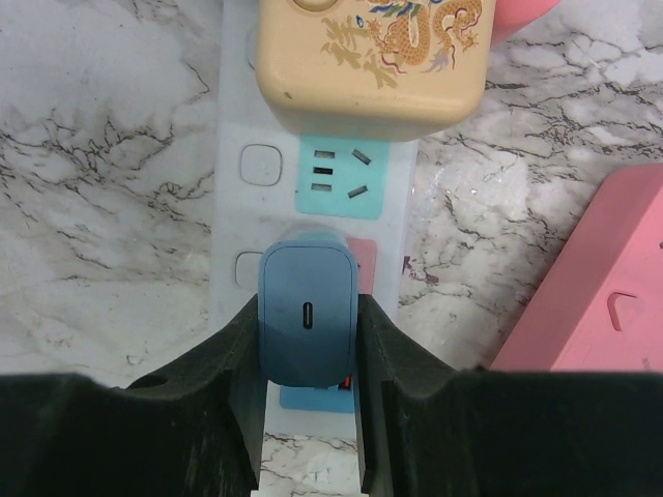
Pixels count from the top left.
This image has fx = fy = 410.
Of the point at (194, 290) and the point at (356, 358), the one in front from the camera's view is the point at (356, 358).
Comparing the point at (329, 279) with the point at (393, 19), the object at greater depth is the point at (329, 279).
The camera sees the point at (190, 411) at a depth of 0.06 meters.
Along the camera's viewing axis, the point at (601, 283) is 0.16 meters out.
Measured point to point, the point at (194, 290) and the point at (329, 279) are 0.10 meters apart.
The point at (267, 308) sits 0.12 meters from the camera.
